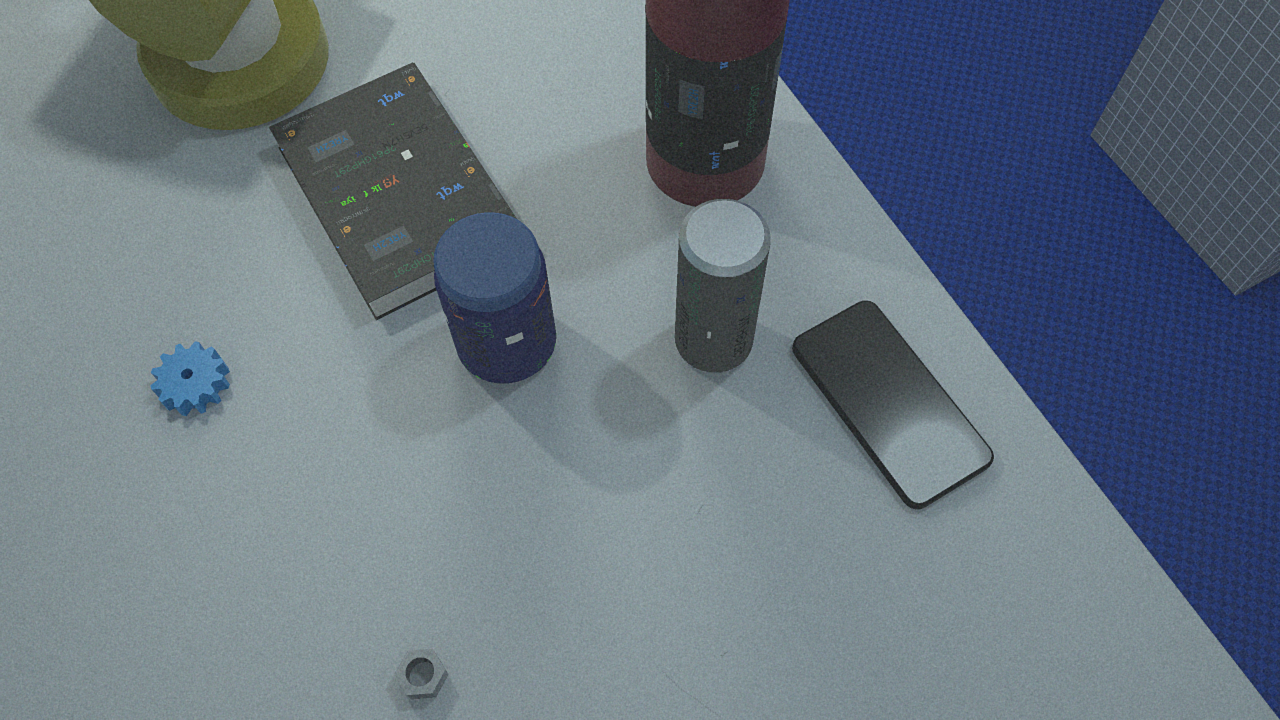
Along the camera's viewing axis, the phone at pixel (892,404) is 0.757 meters out.
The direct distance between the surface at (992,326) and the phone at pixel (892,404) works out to 1.128 meters.
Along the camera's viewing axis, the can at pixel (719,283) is 0.667 meters out.
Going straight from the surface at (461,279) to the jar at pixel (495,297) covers 0.024 meters.
